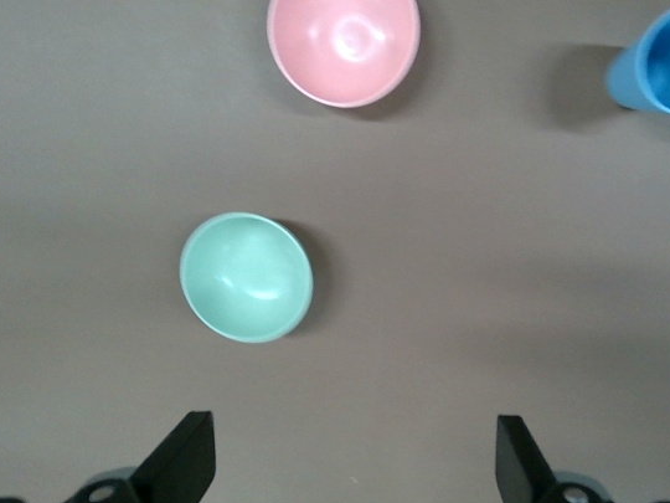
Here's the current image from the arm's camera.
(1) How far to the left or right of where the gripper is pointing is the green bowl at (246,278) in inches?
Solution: 5.9 to the left
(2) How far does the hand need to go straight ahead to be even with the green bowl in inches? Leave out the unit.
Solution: 14.8
